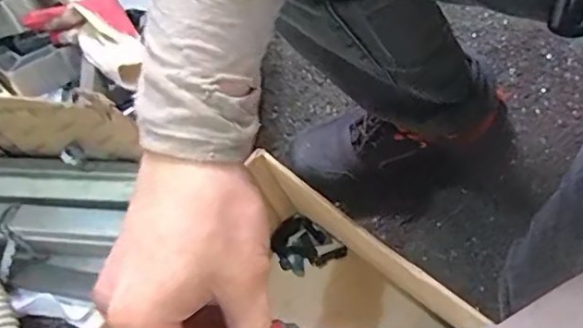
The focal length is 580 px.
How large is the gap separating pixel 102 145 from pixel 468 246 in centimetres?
44.6

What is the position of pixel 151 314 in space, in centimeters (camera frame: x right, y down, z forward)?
(-6.1, 6.8, 28.0)

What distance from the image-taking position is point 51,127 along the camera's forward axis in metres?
0.667

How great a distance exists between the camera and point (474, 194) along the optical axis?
72.2 centimetres

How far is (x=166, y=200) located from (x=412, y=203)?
1.621 ft

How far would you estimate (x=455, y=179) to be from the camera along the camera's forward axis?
73.6 cm

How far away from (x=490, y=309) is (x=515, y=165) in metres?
0.194

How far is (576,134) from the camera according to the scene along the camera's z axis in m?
0.724

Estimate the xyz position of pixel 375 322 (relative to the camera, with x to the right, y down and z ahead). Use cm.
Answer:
(10.0, 18.3, 66.7)

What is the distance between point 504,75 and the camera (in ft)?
2.579

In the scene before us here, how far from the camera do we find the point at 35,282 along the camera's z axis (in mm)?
780

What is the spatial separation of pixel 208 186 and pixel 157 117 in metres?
0.040

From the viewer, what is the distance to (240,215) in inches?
11.57

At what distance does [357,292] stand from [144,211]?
17.23 inches

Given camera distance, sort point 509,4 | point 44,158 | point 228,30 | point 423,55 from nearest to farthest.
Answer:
point 228,30 < point 509,4 < point 423,55 < point 44,158

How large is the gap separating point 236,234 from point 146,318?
54 mm

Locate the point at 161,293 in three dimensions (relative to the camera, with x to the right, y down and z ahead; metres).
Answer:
(-0.057, 0.059, 0.280)

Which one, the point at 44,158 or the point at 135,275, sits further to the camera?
the point at 44,158

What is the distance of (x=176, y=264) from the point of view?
0.281m

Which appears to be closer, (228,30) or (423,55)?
(228,30)

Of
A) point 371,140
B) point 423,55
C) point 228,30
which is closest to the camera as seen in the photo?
point 228,30

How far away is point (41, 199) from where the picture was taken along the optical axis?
0.709 meters

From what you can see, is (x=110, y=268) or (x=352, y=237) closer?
(x=110, y=268)
